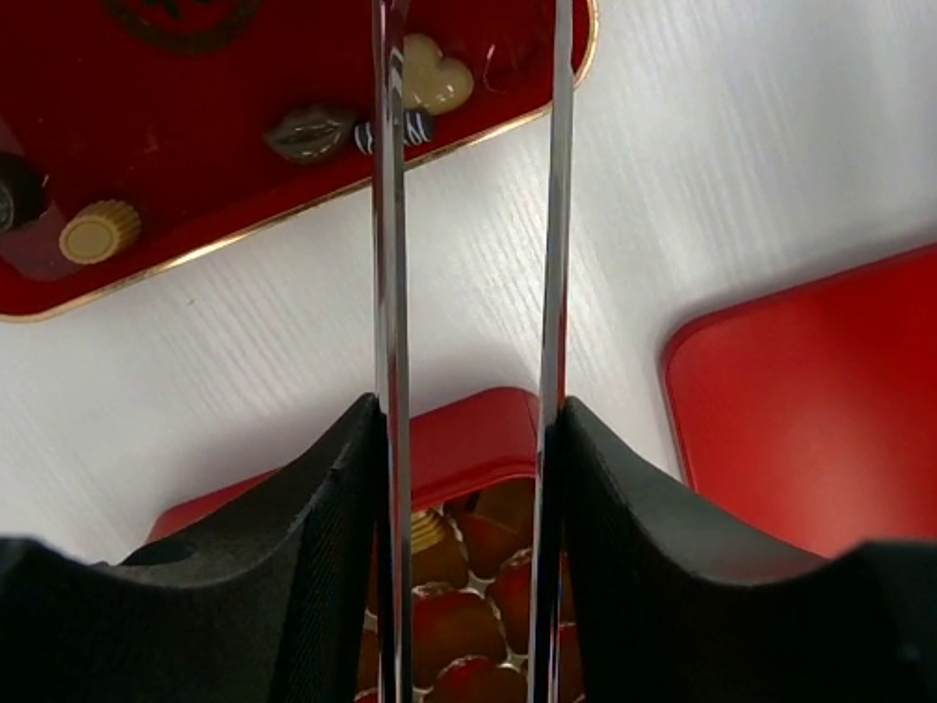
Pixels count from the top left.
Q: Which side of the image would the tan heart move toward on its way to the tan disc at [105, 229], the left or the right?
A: left
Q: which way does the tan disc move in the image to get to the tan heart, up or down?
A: up
